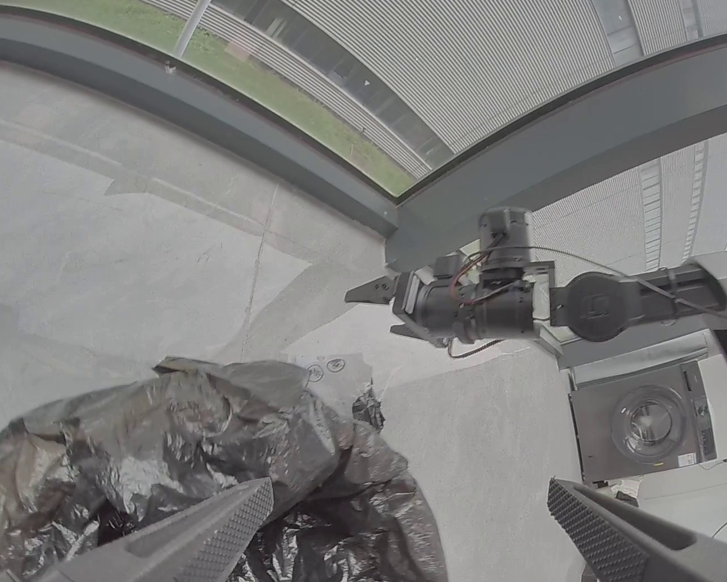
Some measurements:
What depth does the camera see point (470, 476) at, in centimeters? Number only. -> 52.9
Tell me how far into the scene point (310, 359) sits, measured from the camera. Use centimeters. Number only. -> 37.8
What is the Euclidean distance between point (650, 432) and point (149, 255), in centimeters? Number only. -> 221.9
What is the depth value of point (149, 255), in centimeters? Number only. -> 30.7
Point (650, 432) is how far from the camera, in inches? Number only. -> 42.0
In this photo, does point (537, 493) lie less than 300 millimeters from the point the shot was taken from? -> no
